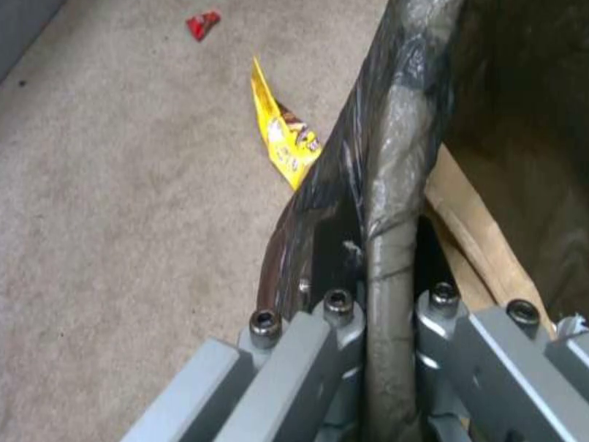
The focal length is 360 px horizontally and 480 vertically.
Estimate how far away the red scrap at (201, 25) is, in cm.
70.9
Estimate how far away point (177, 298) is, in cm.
42.8
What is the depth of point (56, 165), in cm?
52.0
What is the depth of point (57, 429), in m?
0.354
